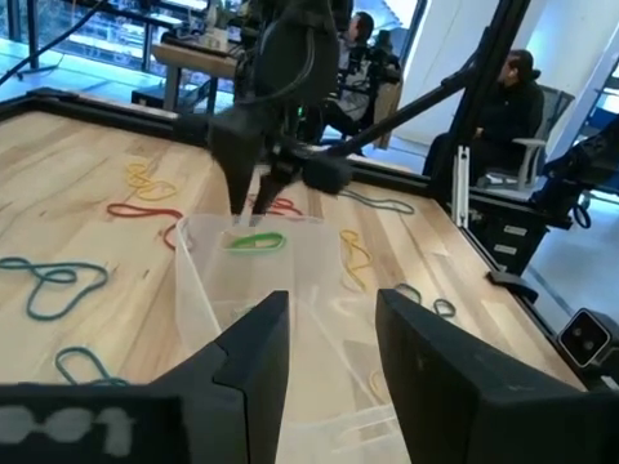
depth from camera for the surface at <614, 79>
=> I'd estimate 410.1 centimetres.
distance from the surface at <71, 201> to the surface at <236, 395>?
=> 47.5 centimetres or so.
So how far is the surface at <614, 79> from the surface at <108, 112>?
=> That's roughly 490.1 centimetres.
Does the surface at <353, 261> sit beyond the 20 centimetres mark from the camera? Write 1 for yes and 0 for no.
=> 1
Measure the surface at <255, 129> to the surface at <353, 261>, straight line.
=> Roughly 21.7 centimetres.
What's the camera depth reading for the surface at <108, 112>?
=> The surface at <108, 112> sits about 72.3 centimetres away.
